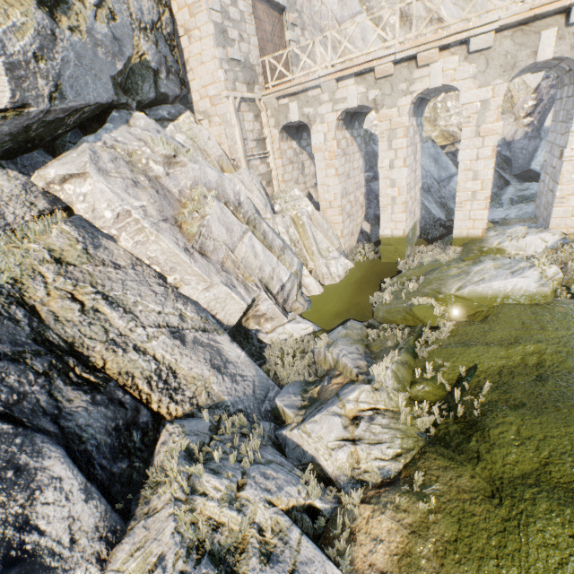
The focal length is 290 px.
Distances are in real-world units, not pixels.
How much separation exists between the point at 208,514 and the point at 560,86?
56.9 feet

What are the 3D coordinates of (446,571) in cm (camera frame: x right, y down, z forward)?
(213, 381, 384)

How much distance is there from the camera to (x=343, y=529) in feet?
15.4

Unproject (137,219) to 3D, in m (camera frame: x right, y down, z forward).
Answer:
(-3.89, -1.77, 7.48)

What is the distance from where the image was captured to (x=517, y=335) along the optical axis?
21.9ft

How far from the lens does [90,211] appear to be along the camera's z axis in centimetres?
734

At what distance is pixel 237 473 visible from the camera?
4703 mm

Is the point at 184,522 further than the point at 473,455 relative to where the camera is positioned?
No

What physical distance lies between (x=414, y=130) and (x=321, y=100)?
4.31m

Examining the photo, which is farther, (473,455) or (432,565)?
(473,455)

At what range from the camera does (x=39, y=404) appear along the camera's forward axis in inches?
174

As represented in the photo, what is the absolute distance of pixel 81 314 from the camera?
597 cm

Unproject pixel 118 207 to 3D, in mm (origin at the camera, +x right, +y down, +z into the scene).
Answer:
(-4303, -2031, 7344)

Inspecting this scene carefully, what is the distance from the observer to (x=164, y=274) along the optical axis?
7977 mm

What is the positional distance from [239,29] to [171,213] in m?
9.62

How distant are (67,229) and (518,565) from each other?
32.9 ft

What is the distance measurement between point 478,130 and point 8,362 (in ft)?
46.8

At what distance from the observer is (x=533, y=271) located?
7.90 metres

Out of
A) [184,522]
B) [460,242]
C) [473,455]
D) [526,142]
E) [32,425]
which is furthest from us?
[526,142]

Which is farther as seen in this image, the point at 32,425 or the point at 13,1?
the point at 13,1

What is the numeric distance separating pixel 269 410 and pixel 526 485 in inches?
202

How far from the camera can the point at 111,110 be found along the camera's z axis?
8984mm

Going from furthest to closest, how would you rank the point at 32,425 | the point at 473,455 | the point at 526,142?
the point at 526,142, the point at 473,455, the point at 32,425
